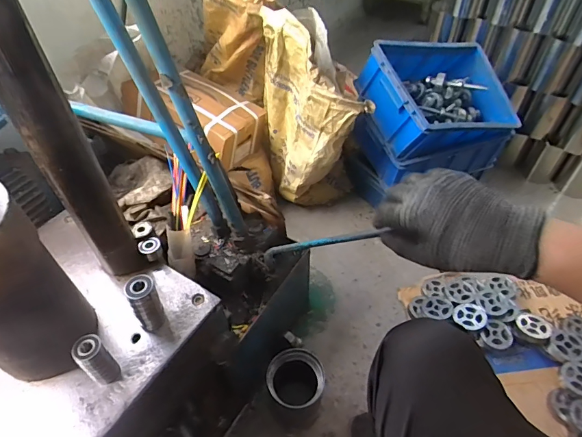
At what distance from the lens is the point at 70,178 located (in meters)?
0.502

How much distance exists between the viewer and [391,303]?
1.138 m

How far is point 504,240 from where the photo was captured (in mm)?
352

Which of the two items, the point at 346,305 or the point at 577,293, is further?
the point at 346,305

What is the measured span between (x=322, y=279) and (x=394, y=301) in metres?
0.216

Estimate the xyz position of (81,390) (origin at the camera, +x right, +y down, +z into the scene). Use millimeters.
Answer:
(-284, 233, 534)

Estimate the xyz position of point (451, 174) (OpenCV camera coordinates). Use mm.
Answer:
(163, -45, 398)

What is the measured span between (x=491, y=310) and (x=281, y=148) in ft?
2.462

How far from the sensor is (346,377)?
3.265 feet

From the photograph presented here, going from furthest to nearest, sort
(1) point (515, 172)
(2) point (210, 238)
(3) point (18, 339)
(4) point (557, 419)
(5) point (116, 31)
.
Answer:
(1) point (515, 172) > (4) point (557, 419) > (2) point (210, 238) > (5) point (116, 31) > (3) point (18, 339)

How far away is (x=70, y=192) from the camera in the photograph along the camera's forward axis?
0.511 meters

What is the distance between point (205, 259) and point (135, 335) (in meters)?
0.228

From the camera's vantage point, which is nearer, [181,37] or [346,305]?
[346,305]

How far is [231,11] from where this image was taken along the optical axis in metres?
1.103

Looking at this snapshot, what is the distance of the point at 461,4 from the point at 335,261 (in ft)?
3.077

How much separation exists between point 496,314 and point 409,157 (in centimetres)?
47.4

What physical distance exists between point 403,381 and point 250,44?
3.196ft

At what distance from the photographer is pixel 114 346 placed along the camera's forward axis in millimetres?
583

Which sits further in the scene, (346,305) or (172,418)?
(346,305)

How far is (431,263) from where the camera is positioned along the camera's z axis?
394 millimetres

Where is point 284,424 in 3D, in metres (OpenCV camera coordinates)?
(-0.015, 0.485, 0.927)

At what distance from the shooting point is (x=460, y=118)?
1.151m

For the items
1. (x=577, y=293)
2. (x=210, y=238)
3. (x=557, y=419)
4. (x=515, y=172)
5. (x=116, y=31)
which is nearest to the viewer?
(x=577, y=293)
